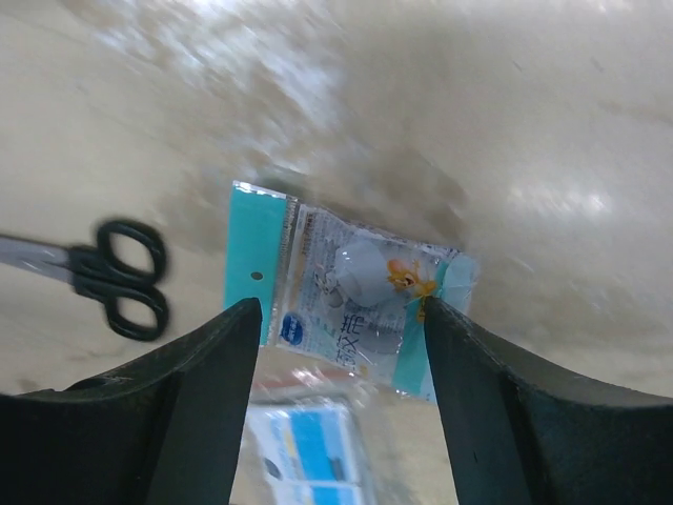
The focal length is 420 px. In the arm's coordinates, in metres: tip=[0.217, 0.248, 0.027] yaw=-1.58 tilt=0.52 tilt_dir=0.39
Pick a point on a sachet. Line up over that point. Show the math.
Sachet: at (352, 305)
Where the gripper would land: (343, 302)
Gap right in the image ~ 0.003 m
Gap up in the image ~ -0.001 m
Image right, in the arm's axes = (cos(yaw), sin(yaw)) = (cos(-1.58), sin(-1.58)) = (-0.009, -1.000)
Image up, in the arm's axes = (-sin(yaw), cos(yaw)) = (1.000, -0.009)
Move = gap right * image right + gap up * image up = 0.003 * (-0.009, -1.000) + (-0.001) * (1.000, -0.009) = (-0.001, -0.003) m
Goal = tip + move = (0.217, 0.248) + (-0.001, -0.003) = (0.216, 0.245) m
Distance to move = sqrt((-0.001)**2 + (-0.003)**2) = 0.003 m
Lined up already (within 0.02 m)? 0.003 < 0.02, so yes
